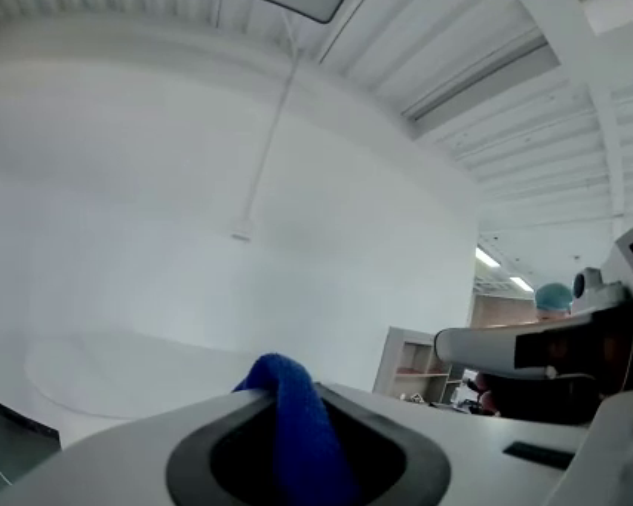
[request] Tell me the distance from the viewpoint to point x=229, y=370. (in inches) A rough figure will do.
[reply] 38
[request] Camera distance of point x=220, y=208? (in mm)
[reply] 970
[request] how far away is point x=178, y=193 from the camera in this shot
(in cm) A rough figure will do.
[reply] 89
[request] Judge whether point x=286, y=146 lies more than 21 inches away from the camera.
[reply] Yes
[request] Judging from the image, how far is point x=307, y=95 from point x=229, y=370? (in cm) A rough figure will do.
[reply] 155
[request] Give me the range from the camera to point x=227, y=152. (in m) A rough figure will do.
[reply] 0.99
